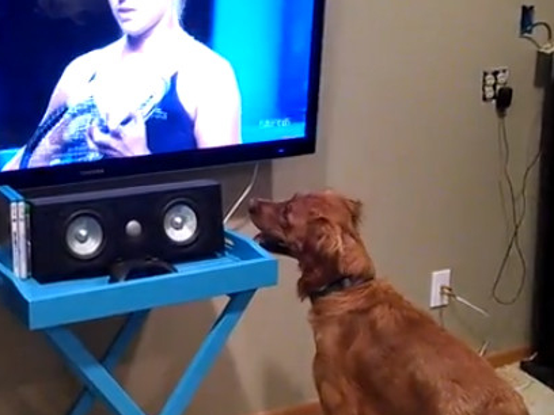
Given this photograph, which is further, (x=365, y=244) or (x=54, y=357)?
(x=365, y=244)

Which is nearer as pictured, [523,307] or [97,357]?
[97,357]

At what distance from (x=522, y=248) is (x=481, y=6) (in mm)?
876

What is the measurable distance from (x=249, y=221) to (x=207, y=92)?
48 cm

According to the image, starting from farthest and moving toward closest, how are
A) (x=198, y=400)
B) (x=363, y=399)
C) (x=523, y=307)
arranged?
(x=523, y=307) > (x=198, y=400) > (x=363, y=399)

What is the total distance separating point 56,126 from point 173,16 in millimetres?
403

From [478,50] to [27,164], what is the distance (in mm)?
1572

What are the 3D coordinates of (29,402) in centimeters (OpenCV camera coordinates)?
(-67, 53, 277)

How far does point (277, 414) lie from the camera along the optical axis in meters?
3.24

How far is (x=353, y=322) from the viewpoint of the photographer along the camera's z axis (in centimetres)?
246

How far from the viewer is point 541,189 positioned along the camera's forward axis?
3.67 metres

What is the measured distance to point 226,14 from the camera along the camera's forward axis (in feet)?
8.78

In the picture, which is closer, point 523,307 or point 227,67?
point 227,67

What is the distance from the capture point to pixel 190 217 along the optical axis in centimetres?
253

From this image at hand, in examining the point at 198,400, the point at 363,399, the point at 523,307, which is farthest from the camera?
the point at 523,307

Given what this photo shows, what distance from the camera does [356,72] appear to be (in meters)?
3.11

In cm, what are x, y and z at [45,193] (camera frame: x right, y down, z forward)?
(-59, -4, 260)

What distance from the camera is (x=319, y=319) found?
250 centimetres

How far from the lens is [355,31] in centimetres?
307

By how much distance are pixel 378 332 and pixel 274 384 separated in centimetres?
89

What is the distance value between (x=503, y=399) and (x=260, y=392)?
110 centimetres

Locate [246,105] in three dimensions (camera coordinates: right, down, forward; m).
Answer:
(-0.08, -0.27, 2.78)

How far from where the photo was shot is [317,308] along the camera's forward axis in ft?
8.26
